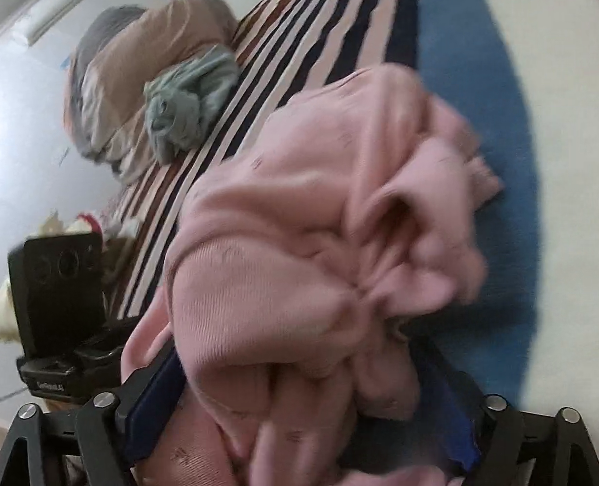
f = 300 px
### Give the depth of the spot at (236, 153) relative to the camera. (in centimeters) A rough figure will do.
30 centimeters

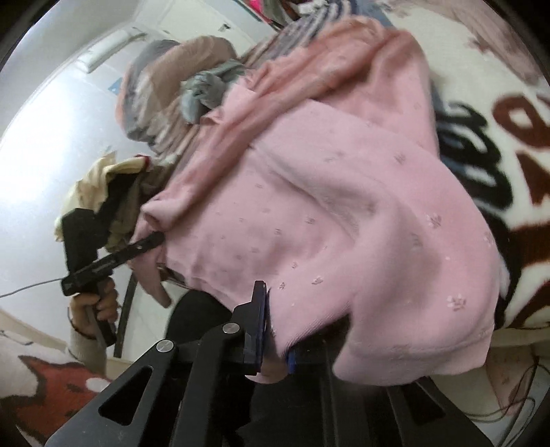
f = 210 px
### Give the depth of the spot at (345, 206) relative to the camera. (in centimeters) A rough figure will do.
10 centimeters

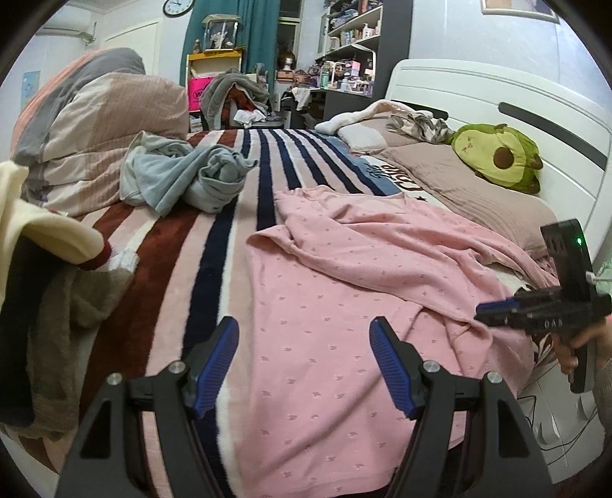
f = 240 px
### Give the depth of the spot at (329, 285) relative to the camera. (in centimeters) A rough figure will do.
26 centimeters

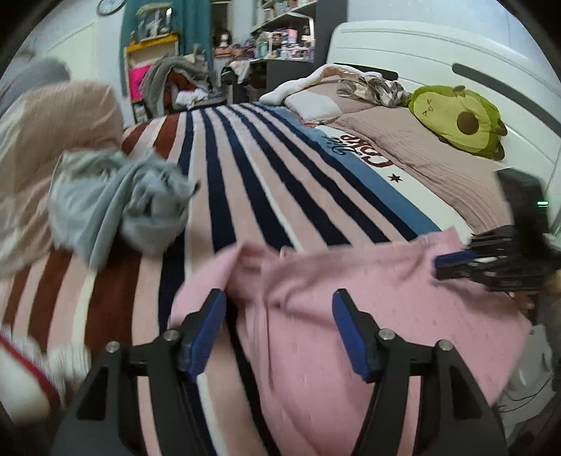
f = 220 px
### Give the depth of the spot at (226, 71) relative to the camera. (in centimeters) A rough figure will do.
177 centimeters

